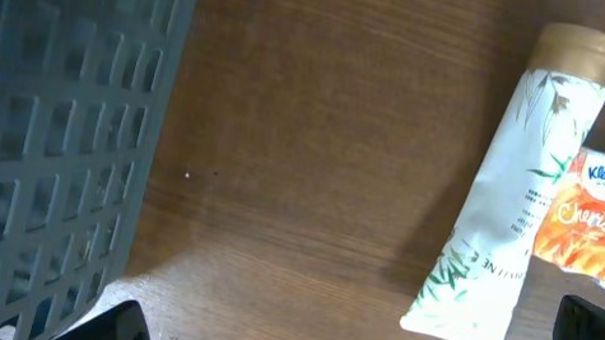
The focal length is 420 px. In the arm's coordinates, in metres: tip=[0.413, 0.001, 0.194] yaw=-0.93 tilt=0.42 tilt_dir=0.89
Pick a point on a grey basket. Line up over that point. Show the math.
Grey basket: pixel (68, 15)
Spot straight below the gripper: (383, 209)
Offset right in the image: about -0.129 m
Offset up in the image: about 0.095 m
Image right, in the arm's axes = (cos(yaw), sin(yaw)) = (cos(-0.93), sin(-0.93)) = (0.598, -0.802)
Image up, in the arm's axes = (-sin(yaw), cos(yaw)) = (0.802, 0.598)
Move = offset right * image right + offset up * image up = -0.129 * (0.598, -0.802) + 0.095 * (0.802, 0.598) = (-0.001, 0.160) m
New position = tip + move = (0.413, 0.001) + (-0.001, 0.160) = (0.412, 0.161) m
Distance to move = sqrt((-0.001)^2 + 0.160^2) = 0.160 m
Lined up before the move (within 0.02 m)? 0.160 >= 0.02, so no
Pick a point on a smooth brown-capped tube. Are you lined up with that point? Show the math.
Smooth brown-capped tube: pixel (577, 51)
Spot straight below the gripper: (383, 209)
Offset right in the image: about 0.109 m
Offset up in the image: about 0.098 m
Image right, in the arm's axes = (cos(yaw), sin(yaw)) = (cos(-0.93), sin(-0.93)) = (0.598, -0.802)
Image up, in the arm's axes = (-sin(yaw), cos(yaw)) = (0.802, 0.598)
Move = offset right * image right + offset up * image up = 0.109 * (0.598, -0.802) + 0.098 * (0.802, 0.598) = (0.144, -0.029) m
New position = tip + move = (0.413, 0.001) + (0.144, -0.029) = (0.557, -0.028) m
Distance to move = sqrt(0.144^2 + (-0.029)^2) = 0.147 m
Lined up (within 0.02 m)? 0.147 >= 0.02, so no
